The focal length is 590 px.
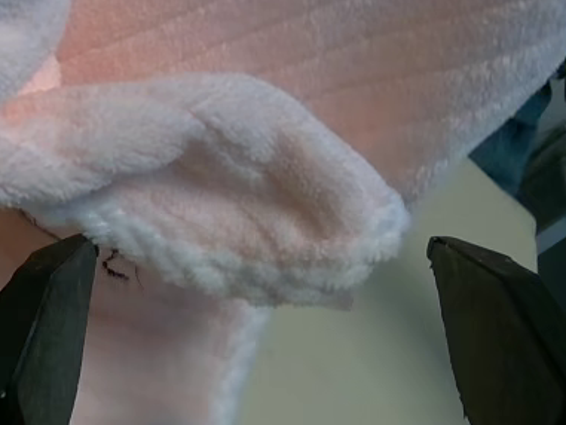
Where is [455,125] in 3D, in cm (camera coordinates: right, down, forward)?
(4.0, -2.0, 14.5)

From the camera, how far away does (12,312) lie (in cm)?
8.1

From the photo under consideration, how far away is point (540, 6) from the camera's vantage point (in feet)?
0.44

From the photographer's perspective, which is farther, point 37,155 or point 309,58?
point 309,58

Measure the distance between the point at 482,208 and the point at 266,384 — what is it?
0.42 m

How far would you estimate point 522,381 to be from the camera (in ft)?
0.28

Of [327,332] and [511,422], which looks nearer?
[511,422]

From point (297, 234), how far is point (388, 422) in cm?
18.0

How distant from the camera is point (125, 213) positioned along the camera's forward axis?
0.12 meters

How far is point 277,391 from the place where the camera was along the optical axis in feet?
0.77

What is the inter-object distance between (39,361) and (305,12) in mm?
100

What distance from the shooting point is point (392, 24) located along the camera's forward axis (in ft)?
0.46

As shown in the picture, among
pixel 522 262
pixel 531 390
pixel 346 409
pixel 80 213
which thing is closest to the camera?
pixel 531 390

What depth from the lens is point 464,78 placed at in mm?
141

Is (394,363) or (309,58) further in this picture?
(394,363)

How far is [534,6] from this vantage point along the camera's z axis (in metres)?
0.13

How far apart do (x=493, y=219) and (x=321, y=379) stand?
0.40 m

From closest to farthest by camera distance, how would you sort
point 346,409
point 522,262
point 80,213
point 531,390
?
point 531,390 < point 80,213 < point 346,409 < point 522,262

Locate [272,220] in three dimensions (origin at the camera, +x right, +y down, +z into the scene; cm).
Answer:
(-0.2, 0.2, 12.1)

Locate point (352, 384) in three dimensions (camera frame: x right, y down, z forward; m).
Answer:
(0.030, 0.077, 0.272)

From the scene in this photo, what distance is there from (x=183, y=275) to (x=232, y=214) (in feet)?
0.05

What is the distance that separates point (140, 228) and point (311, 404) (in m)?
0.15

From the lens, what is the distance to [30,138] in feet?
0.33
